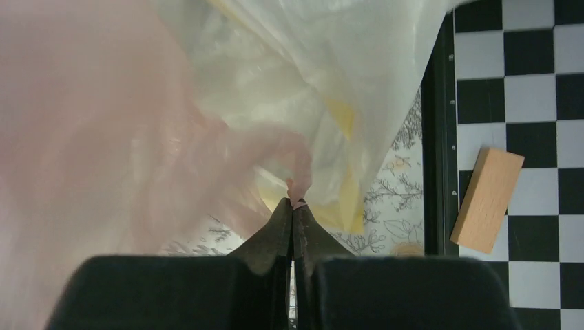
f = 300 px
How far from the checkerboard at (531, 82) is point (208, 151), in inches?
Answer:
10.5
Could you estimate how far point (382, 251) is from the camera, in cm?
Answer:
27.5
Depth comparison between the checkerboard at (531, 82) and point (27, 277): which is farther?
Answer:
point (27, 277)
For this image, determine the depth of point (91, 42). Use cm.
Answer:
27.3
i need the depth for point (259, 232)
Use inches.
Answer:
3.9
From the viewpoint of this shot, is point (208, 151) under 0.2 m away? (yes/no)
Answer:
No.
